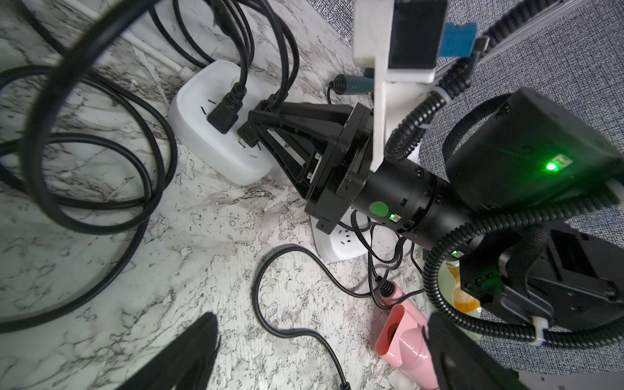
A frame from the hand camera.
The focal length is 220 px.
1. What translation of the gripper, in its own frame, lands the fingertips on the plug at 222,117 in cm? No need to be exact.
left: 8, up: 6, forward: 13
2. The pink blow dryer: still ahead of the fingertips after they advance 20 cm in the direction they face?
No.
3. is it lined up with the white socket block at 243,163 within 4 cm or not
No.
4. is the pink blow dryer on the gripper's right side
Yes.
